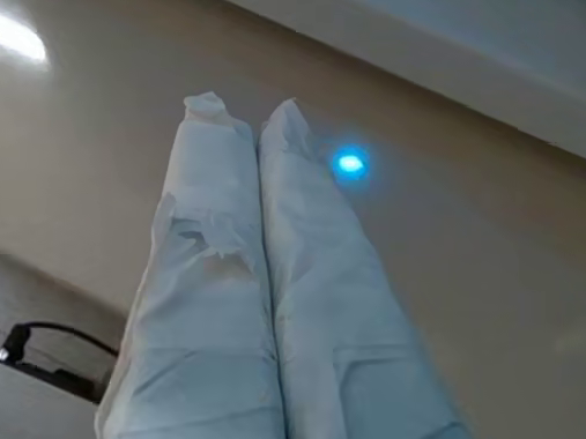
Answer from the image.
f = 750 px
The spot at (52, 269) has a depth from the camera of 26 cm.
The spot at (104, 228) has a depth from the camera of 26 cm.
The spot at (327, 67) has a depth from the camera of 27 cm.
